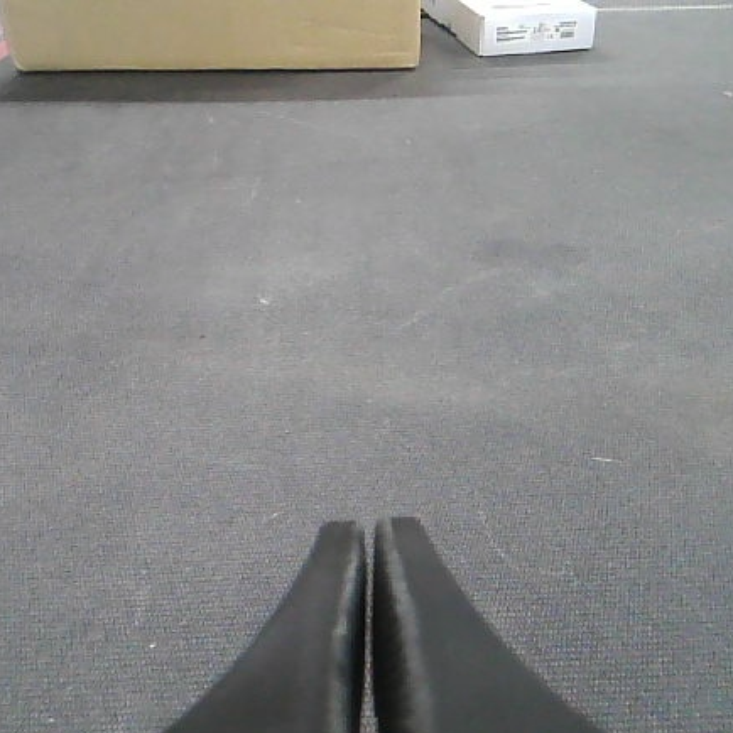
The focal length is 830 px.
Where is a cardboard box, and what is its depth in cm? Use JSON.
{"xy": [211, 31], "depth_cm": 92.6}
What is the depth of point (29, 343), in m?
0.45
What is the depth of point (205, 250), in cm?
54.5
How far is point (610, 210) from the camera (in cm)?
58.6
